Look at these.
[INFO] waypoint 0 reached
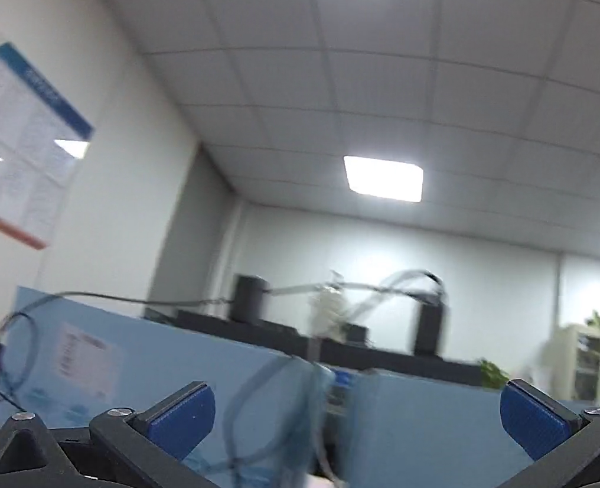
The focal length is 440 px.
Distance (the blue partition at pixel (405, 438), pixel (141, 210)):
2.9 m
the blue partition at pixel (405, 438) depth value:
0.4 m
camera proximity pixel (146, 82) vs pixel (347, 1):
pixel (347, 1)
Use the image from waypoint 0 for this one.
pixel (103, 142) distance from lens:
2.5 m
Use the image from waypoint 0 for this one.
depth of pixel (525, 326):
3.5 m
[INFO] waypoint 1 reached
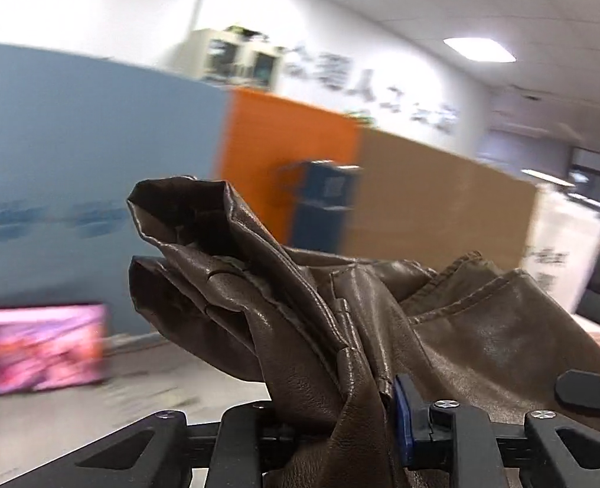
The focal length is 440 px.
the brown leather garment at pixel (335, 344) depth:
0.1 m
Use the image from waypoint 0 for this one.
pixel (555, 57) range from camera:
1.7 m
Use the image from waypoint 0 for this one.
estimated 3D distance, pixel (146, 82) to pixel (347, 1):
1.5 m
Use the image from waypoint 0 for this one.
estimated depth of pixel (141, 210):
3.0 m
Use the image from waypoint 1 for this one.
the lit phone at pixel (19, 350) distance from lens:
0.3 m
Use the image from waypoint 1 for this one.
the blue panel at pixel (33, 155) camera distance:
0.3 m
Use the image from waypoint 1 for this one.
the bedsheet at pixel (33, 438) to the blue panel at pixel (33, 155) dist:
0.2 m
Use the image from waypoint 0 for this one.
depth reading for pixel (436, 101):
2.4 m
